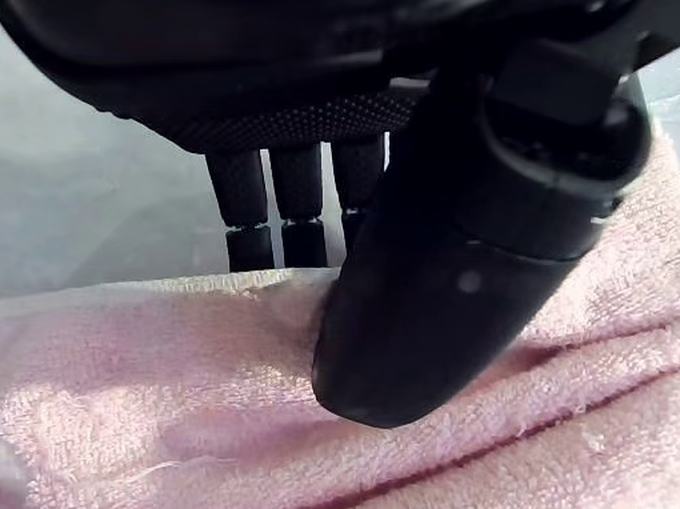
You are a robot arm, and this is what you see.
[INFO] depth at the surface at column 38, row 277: 18.6 centimeters
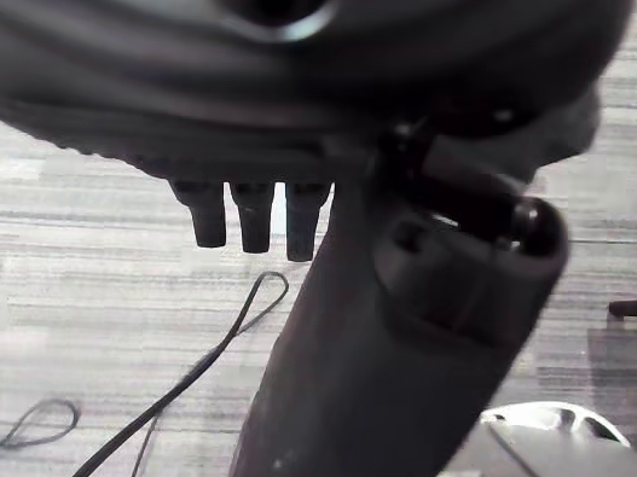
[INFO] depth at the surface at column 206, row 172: 7.4 centimeters
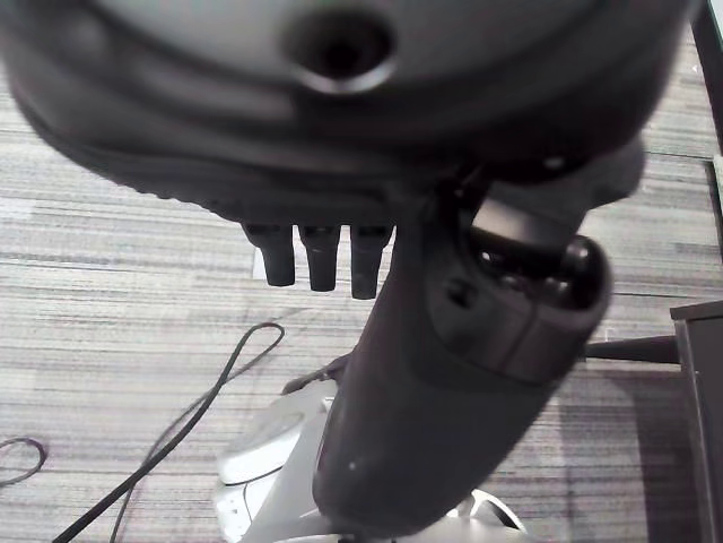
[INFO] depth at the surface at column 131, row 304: 67.0 centimeters
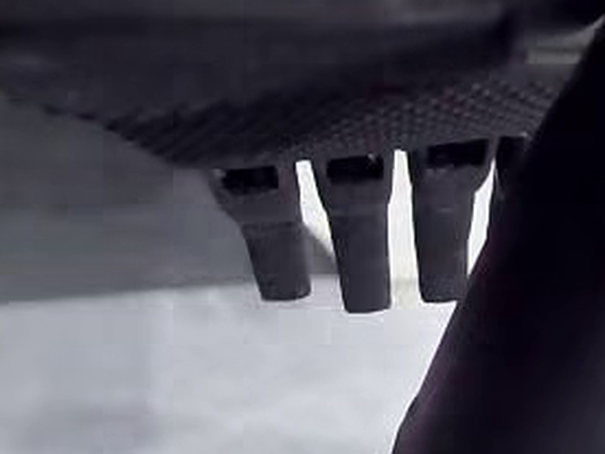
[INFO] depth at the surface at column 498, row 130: 8.7 centimeters
